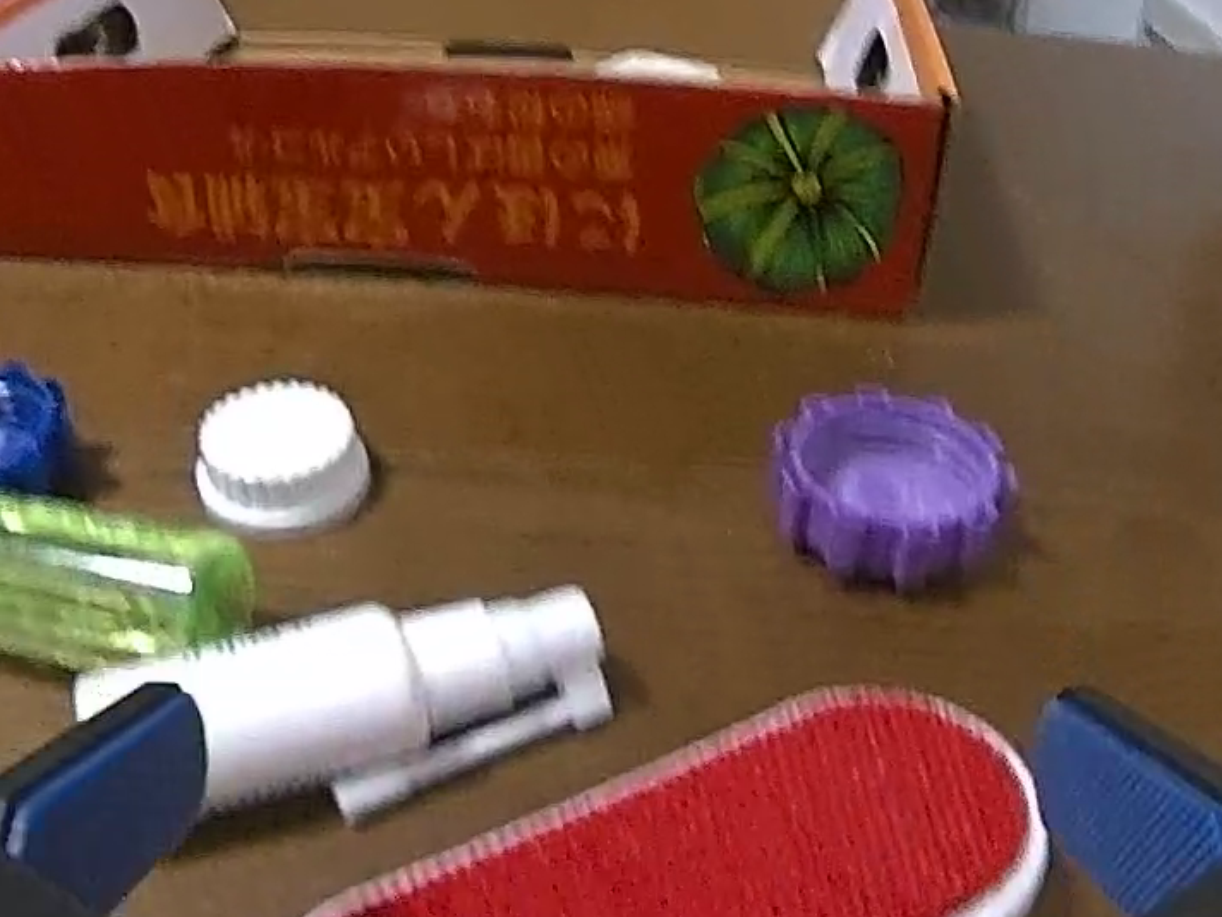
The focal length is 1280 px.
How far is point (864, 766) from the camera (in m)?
0.197
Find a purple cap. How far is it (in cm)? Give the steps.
Position in the image: (893, 466)
Edge pixels: (770, 472), (1011, 508)
Size in the image = sqrt((1011 - 770)**2 + (508 - 472)**2) = 244 px
Real size ~ 5.4 cm
Distance from the camera = focal length * real size / size in the image = 1280 * 5.4 / 244 = 28.3 cm
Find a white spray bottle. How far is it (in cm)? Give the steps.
Position in the image: (366, 686)
Edge pixels: (322, 611), (373, 809)
Size in the image = sqrt((373 - 322)**2 + (809 - 611)**2) = 204 px
Real size ~ 3.7 cm
Distance from the camera = focal length * real size / size in the image = 1280 * 3.7 / 204 = 23.2 cm
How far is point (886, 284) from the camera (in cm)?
36.8
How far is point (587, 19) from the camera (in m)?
0.555
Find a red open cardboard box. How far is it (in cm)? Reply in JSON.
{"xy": [435, 188], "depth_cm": 36.3}
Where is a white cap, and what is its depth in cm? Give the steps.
Position in the image: (280, 457)
Edge pixels: (195, 480), (363, 438)
Size in the image = sqrt((363 - 195)**2 + (480 - 438)**2) = 173 px
Real size ~ 4.1 cm
Distance from the camera = focal length * real size / size in the image = 1280 * 4.1 / 173 = 30.3 cm
